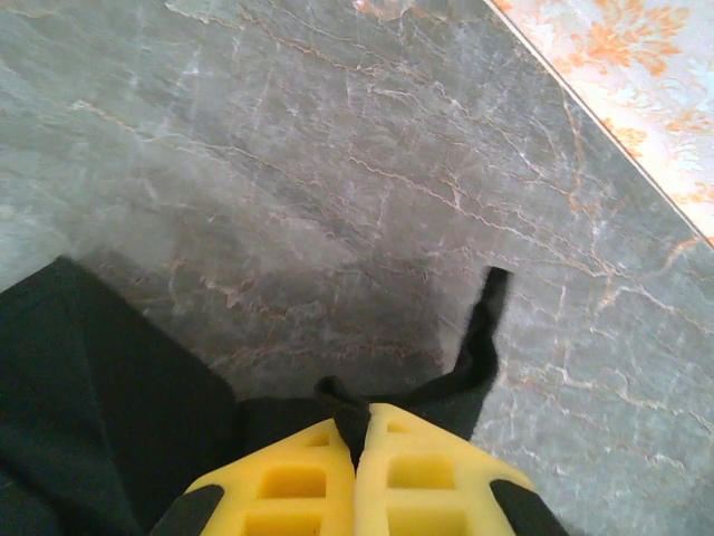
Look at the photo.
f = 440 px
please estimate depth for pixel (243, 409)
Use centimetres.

22.5 centimetres

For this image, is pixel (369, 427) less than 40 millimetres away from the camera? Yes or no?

No

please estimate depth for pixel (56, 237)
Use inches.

7.6 inches

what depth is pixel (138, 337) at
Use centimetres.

20.3 centimetres

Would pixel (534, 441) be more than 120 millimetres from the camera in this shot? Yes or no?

Yes

